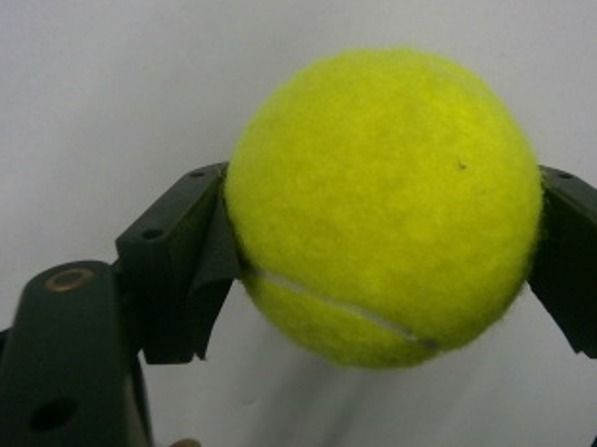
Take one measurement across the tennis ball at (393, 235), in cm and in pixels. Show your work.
True size: about 6.2 cm
Opposite edges: (334, 56), (434, 356)
Size in pixels = sqrt((434 - 334)^2 + (356 - 56)^2) = 316 px
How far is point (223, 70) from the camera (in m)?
0.139
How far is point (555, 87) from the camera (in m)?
0.148
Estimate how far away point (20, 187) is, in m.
0.133
